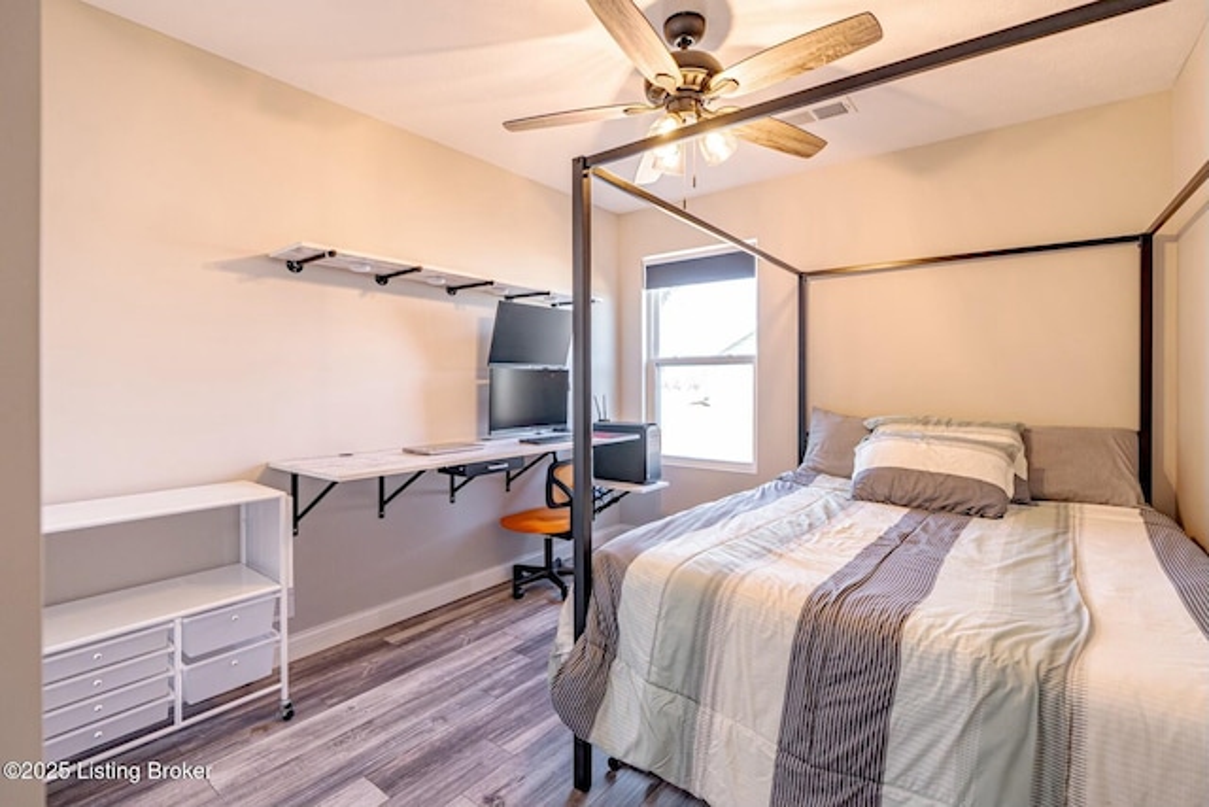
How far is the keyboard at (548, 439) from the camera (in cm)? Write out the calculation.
Edges: (519, 441), (570, 437)
Actual size ~ 29.6 cm
Size in pixels = sqrt((570 - 519)**2 + (441 - 437)**2) = 51 px
Focal length ~ 560 px
Depth = focal length * actual size / size in pixels = 560 * 29.6 / 51 = 325.0 cm
